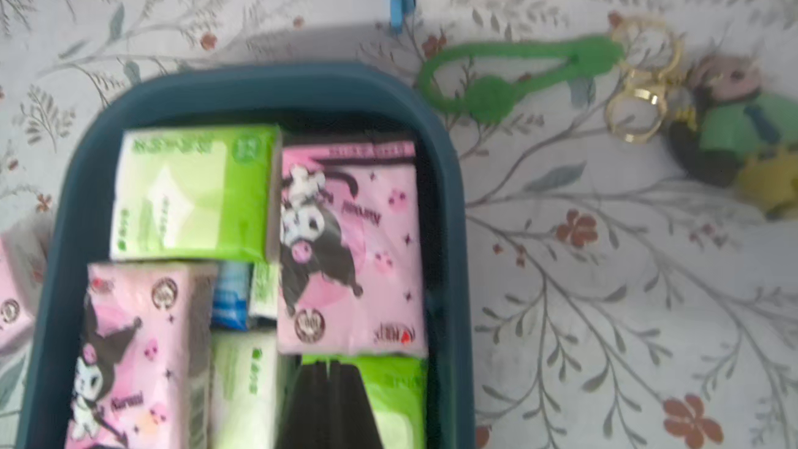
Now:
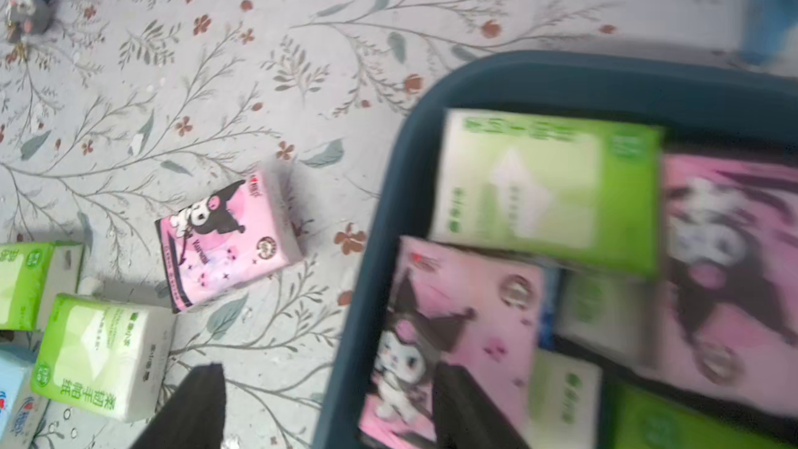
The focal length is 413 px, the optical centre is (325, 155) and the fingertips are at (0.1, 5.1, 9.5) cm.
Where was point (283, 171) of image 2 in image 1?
[43, 225]
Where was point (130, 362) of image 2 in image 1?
out of view
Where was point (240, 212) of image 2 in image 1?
out of view
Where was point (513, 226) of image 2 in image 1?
[162, 237]
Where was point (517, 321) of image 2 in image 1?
[164, 320]
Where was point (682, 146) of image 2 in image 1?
[295, 138]
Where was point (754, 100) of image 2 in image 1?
[341, 85]
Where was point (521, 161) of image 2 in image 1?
[171, 175]
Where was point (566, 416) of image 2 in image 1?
[252, 388]
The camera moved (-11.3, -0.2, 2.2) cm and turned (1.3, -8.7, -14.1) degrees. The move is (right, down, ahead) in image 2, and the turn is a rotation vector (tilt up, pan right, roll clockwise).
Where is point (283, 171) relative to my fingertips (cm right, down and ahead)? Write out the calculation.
Same point in image 1: (43, 225)
Lens distortion: small
With the camera's turn undone = (43, 225) rotated by (-1.3, 8.7, 14.1) degrees = (117, 170)
Disparity in x = 117 - 283 = -166 px
Pixels from centre = 117 - 325 = -208 px
Depth = (focal length * move right - pixels from centre * move ahead) / disparity = (413 * (-11.3) - (-208) * 2.2) / (-166) = (-4666.9 - (-457.6)) / (-166) = -4209.3 / (-166) = 25.4 cm
Right of the camera = (x - centre x) * depth / focal length = (283 - 325) * 25.4 / 413 = -2.6 cm
Down from the camera = (y - centre y) * depth / focal length = (171 - 155) * 25.4 / 413 = 1.0 cm
Offset = (right, down, depth) - fingertips = (-2.6, 1.0, 25.4) - (0.1, 5.1, 9.5) = (-2.7, -4.1, 15.9) cm
If I closed now, would that point be between the fingertips? no
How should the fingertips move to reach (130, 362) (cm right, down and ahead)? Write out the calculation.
Same point in image 1: out of view, so can't triangulate
Depth: about 21.8 cm
Right of the camera: about -10.4 cm
Down from the camera: about 10.2 cm
Offset = (right, down, depth) - fingertips = (-10.4, 10.2, 21.8) - (0.1, 5.1, 9.5) = (-10.5, 5.1, 12.3) cm
If I closed now, would that point be between the fingertips? no
